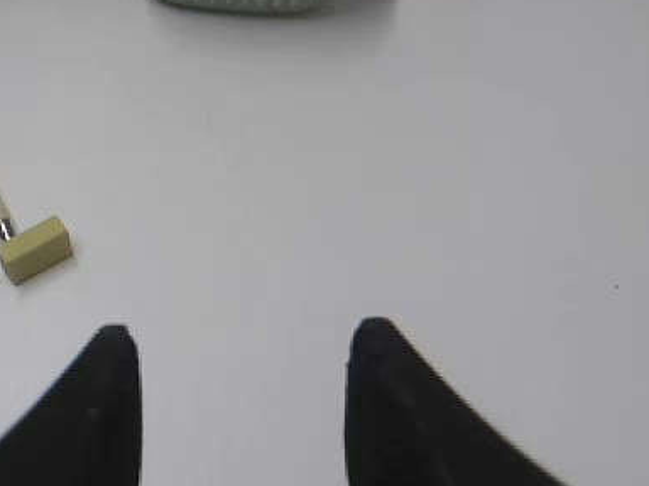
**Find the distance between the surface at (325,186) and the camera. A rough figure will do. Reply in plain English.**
It's about 43 centimetres away.

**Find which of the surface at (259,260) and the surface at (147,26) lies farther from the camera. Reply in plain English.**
The surface at (147,26), it's more distant.

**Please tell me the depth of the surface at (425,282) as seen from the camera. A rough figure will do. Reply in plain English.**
It's roughly 40 centimetres from the lens.

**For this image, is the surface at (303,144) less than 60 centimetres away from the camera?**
yes

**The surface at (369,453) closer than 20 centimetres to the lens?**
yes

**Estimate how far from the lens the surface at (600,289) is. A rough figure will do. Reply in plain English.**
Roughly 41 centimetres.

